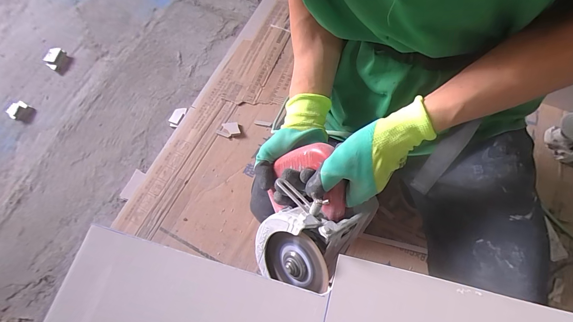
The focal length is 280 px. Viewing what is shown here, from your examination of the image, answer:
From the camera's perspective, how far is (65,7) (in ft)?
3.340

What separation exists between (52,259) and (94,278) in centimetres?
58.1

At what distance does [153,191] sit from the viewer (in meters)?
0.745

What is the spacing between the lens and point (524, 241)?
336 millimetres

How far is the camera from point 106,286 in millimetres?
317

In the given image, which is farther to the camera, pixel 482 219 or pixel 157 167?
pixel 157 167

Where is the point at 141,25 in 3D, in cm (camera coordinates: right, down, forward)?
(-51.4, -48.0, 98.3)

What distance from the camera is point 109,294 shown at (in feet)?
1.026

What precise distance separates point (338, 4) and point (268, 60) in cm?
59.0

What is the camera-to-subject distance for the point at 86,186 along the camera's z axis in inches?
31.01

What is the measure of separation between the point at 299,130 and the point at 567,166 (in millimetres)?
721

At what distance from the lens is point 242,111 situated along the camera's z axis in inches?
32.02

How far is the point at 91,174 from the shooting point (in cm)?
80.9

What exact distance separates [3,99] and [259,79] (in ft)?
2.469

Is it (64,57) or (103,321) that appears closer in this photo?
(103,321)

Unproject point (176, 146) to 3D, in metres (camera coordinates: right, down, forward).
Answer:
(-0.315, -0.042, 0.792)

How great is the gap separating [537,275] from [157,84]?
991 mm

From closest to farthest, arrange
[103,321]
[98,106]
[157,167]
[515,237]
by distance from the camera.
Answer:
[103,321] → [515,237] → [157,167] → [98,106]

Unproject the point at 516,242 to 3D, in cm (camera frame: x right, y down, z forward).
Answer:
(27.9, 9.9, 33.6)

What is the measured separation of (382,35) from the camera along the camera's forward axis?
305 millimetres

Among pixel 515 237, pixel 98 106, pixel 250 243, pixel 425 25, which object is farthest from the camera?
pixel 98 106

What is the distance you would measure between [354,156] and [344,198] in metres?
0.066

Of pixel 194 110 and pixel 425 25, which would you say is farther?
pixel 194 110
